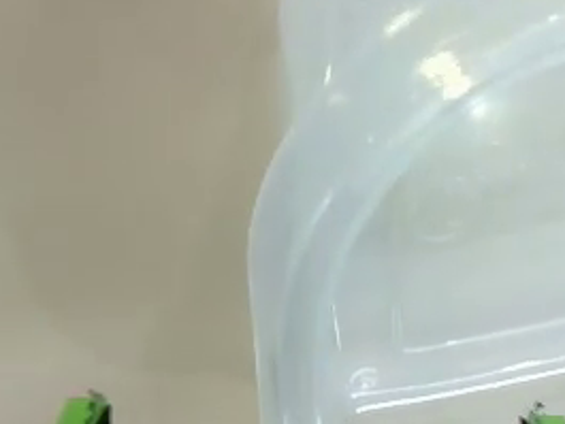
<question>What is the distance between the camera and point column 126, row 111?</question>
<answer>0.181 meters</answer>
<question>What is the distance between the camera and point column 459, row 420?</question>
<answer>0.274 meters</answer>
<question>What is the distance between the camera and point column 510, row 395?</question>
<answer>0.271 meters</answer>
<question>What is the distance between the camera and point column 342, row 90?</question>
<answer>0.188 meters</answer>
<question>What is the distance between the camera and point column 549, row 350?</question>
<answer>0.261 meters</answer>
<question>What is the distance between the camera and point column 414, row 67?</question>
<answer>0.187 meters</answer>
